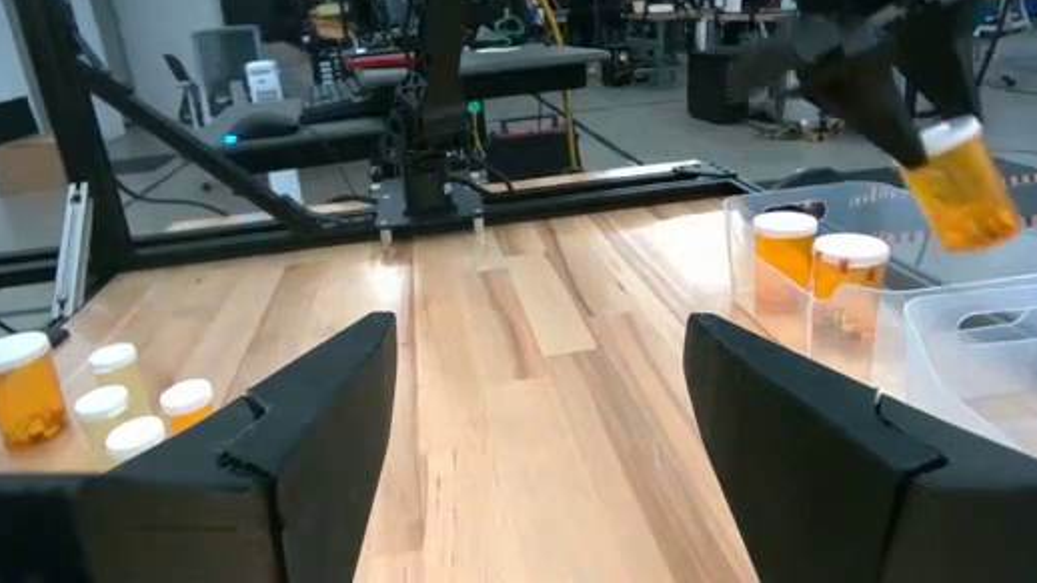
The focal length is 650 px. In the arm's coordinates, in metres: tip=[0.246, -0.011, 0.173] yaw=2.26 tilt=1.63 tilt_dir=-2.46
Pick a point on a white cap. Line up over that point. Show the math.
White cap: at (949, 135)
Going straight down, the gripper lands: below the picture
Offset right in the picture: about 0.248 m
Offset up in the picture: about 0.263 m
Picture right, in the arm's axes = (cos(yaw), sin(yaw)) = (cos(2.26), sin(2.26)) = (-0.636, 0.772)
Picture up, in the arm's axes = (-sin(yaw), cos(yaw)) = (-0.772, -0.636)
Move = offset right * picture right + offset up * picture up = 0.248 * (-0.636, 0.772) + 0.263 * (-0.772, -0.636) = (-0.361, 0.024) m
Goal = tip + move = (0.246, -0.011) + (-0.361, 0.024) = (-0.115, 0.013) m
Distance to move = sqrt((-0.361)^2 + 0.024^2) = 0.362 m
Lined up to begin with (within 0.02 m)? 0.362 >= 0.02, so no
